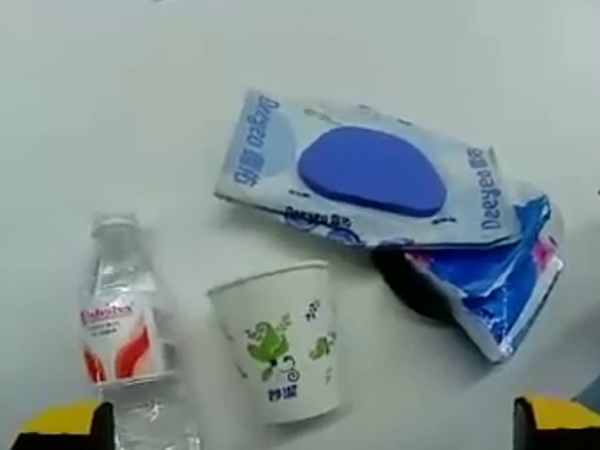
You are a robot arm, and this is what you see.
Q1. Does reaching the wet-wipe pack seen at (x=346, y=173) with the camera take a longer move than reaching the bottle seen at (x=131, y=355)?
A1. yes

Q2. Measuring distance in pixels from the image's bottom edge, which of the paper cup or the wet-wipe pack is closer?
A2. the paper cup

Q3. In a horizontally flipped copy of this photo, which side of the wet-wipe pack would the bottle seen at (x=131, y=355) be on: right or left?
A3. right

Q4. Imagine showing someone this image flipped left-to-right; which object would they see farther right, the bottle seen at (x=131, y=355) or the wet-wipe pack?
A4. the bottle

Q5. Is the claim 'the bottle seen at (x=131, y=355) is nearer the camera than the wet-wipe pack' false?
A5. no

Q6. Along a one-metre shelf, which could you line up fewer of, end to end: the paper cup or the wet-wipe pack?
A6. the wet-wipe pack

